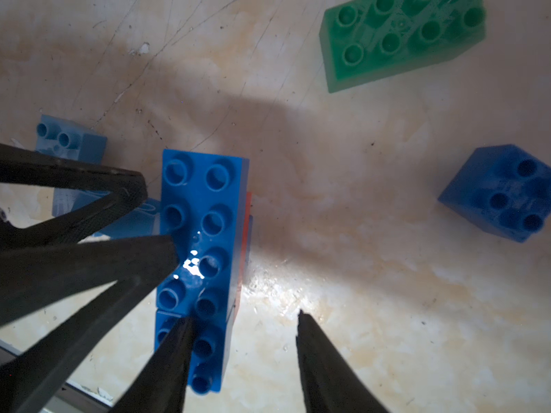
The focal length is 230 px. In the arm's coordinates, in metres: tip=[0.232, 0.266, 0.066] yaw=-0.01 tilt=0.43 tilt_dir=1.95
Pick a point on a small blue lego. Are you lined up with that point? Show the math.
Small blue lego: pixel (204, 181)
Spot straight below the gripper: (258, 280)
Offset right in the picture ≈ -0.015 m
Offset up in the picture ≈ 0.059 m
Picture right, in the arm's axes = (cos(yaw), sin(yaw)) = (cos(-0.01), sin(-0.01)) = (1.000, -0.010)
Picture up, in the arm's axes = (-sin(yaw), cos(yaw)) = (0.010, 1.000)
Move = offset right × picture right + offset up × picture up = -0.015 × (1.000, -0.010) + 0.059 × (0.010, 1.000) = (-0.014, 0.059) m
New position = tip + move = (0.232, 0.266) + (-0.014, 0.059) = (0.218, 0.325) m
Length of the move = √((-0.014)² + 0.059²) = 0.061 m
Lined up (within 0.02 m)? 0.061 ≥ 0.02, so no
